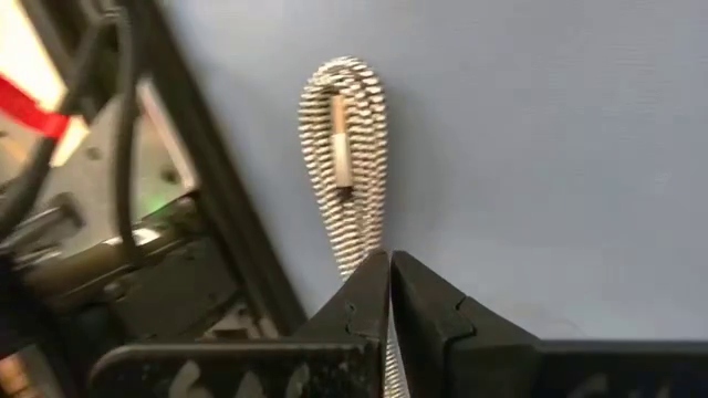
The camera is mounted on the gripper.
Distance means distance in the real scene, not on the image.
> Can you estimate how far point (366, 207) is from point (323, 245)?
4.5 centimeters
> Measure how far point (260, 163) and point (468, 65) are from each other.
10.3 centimeters
> Point (468, 65) is it farther from camera than point (260, 163)?
no
> How far does the camera sit from point (323, 245)?
17.0 centimeters
> Distance to point (366, 207) exceeds distance to point (448, 320) by how much?
6.9 centimeters
> Estimate the camera's range to point (154, 28).
16.2 centimeters
